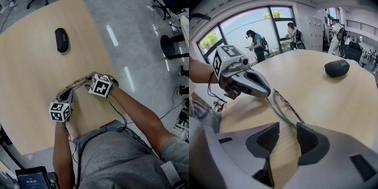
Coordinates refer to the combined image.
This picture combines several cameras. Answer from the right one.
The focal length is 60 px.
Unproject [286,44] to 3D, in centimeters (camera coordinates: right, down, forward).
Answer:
(9.5, -205.5, 186.7)

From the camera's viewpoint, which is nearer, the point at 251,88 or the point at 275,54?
the point at 251,88

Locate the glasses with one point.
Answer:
(288, 105)

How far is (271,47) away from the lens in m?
1.768

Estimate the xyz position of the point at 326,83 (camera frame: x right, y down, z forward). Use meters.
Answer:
(0.162, -0.044, 0.177)

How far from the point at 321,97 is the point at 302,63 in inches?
11.20

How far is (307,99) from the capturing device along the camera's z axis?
15.7cm

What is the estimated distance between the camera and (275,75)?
297 millimetres

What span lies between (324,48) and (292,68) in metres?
3.631

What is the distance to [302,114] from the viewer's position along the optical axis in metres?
0.132

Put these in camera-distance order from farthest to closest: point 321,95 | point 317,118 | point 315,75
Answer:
point 315,75
point 321,95
point 317,118

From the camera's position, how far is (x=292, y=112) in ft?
0.474

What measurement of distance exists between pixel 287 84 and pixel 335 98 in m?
0.179

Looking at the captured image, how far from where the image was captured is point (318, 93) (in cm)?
16.0

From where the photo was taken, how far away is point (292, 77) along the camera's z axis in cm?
24.9

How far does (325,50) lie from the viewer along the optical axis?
2.105 m

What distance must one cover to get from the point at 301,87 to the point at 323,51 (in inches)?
137.91

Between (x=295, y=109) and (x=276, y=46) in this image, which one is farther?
(x=276, y=46)
